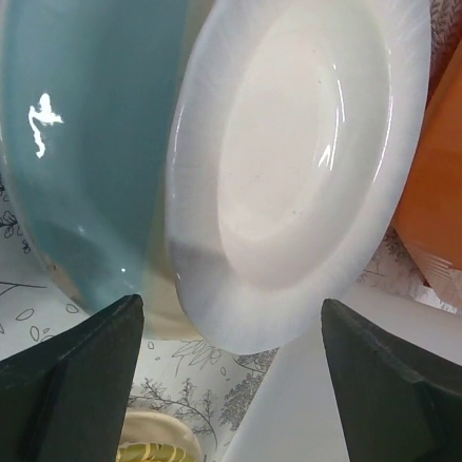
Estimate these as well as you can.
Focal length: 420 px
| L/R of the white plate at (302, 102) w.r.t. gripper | right |
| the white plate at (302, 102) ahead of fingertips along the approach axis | 10 centimetres |
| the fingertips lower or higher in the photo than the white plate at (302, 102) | lower |
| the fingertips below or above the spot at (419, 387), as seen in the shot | above |
